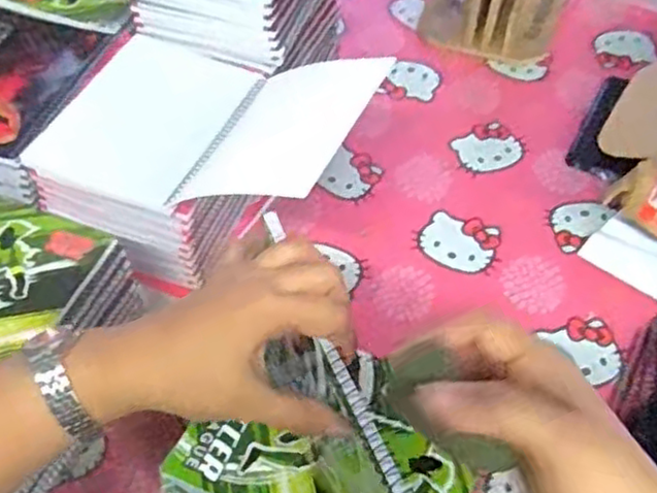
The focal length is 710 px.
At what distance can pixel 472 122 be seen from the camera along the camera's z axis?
2.783ft

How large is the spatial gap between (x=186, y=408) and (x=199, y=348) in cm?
3.3

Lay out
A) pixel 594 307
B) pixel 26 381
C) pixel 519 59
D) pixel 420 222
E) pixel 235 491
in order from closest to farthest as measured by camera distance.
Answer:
pixel 26 381, pixel 235 491, pixel 594 307, pixel 420 222, pixel 519 59

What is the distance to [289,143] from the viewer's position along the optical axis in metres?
0.57

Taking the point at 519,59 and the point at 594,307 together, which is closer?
the point at 594,307

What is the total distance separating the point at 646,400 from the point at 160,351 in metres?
0.46

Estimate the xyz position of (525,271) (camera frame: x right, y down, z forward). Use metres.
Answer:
(0.198, 0.027, 0.715)

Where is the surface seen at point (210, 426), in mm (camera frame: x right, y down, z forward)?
(-84, 129, 492)

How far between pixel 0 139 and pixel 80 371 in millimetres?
393

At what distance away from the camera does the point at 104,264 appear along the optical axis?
565 mm

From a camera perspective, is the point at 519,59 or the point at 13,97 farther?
the point at 519,59

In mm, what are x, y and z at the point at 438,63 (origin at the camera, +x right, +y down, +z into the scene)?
(138, -225, 920)

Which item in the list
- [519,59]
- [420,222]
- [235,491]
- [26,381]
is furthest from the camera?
[519,59]

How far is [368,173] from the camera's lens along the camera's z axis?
799 millimetres

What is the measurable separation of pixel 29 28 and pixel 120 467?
47.3cm

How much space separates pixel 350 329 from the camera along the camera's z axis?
0.37 m

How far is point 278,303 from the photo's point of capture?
354mm

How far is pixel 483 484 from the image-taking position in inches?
22.37

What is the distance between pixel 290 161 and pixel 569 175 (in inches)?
15.10

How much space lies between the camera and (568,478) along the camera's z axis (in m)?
0.28

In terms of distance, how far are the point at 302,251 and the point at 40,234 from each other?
0.29 m

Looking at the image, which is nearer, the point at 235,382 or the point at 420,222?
the point at 235,382

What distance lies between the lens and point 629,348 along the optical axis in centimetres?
65.4
